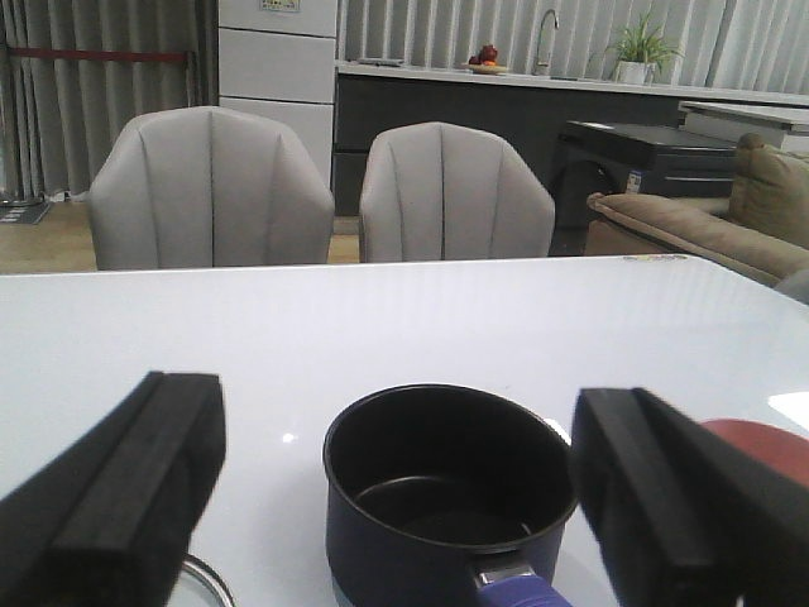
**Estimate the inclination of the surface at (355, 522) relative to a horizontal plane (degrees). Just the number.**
85

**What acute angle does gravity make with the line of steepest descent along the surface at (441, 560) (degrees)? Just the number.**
4

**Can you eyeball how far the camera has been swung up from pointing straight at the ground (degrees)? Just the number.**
67

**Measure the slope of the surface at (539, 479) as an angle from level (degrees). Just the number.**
87

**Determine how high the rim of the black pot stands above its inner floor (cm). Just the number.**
8.3

